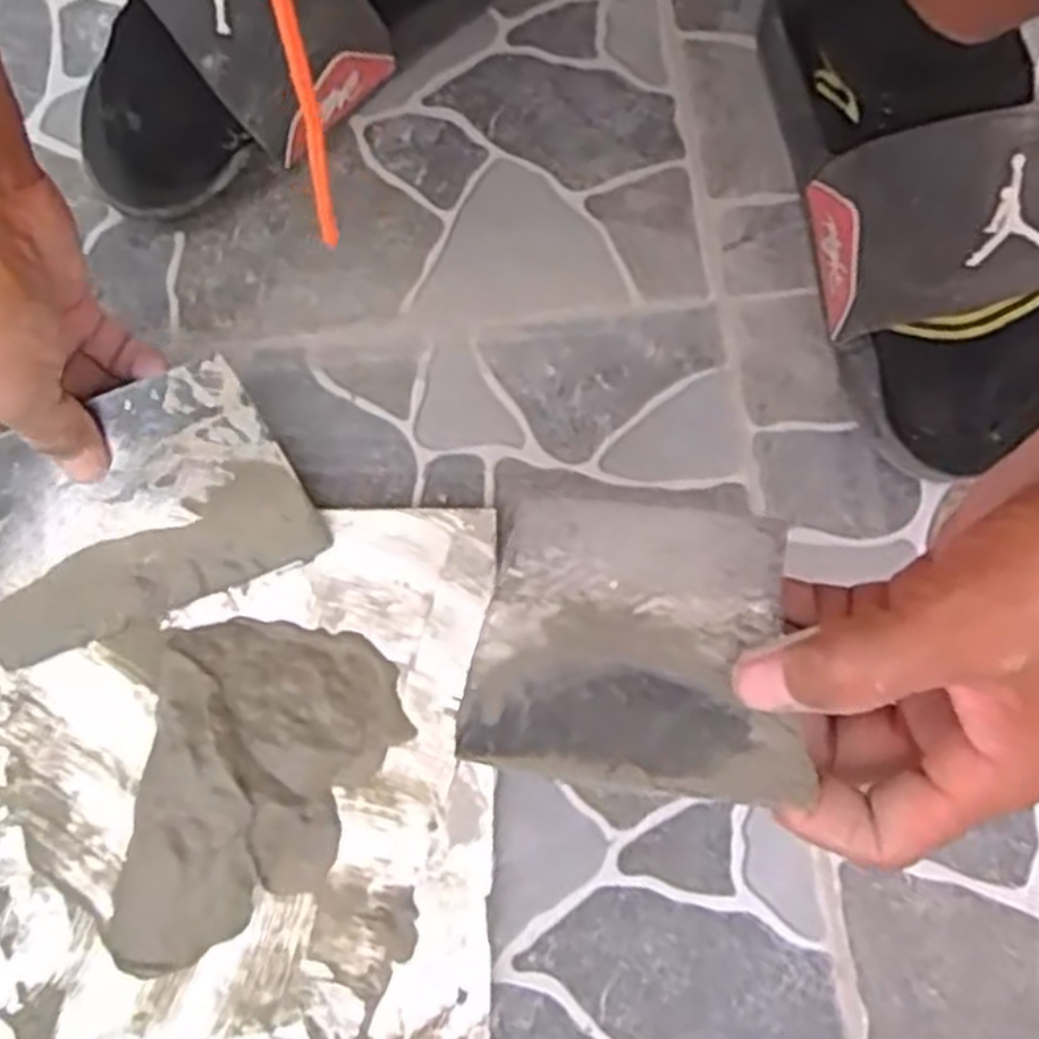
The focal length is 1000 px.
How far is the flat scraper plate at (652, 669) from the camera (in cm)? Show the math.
Endpoints: (456, 727), (801, 727)
Real size ≈ 9.8 cm
Size in the image = 801 - 456 = 345 px
Distance = focal length * real size / size in the image = 1000 * 9.8 / 345 = 28.4 cm
